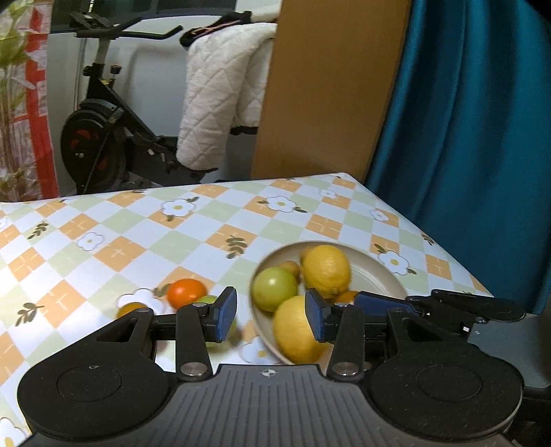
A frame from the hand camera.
From the camera, how far is the orange tangerine @ (186, 292) in millimetres? A rough figure will do. Write numbers in words.

Two hundred thirty-five millimetres.

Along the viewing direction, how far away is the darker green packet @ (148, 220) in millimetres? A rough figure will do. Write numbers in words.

No darker green packet in view.

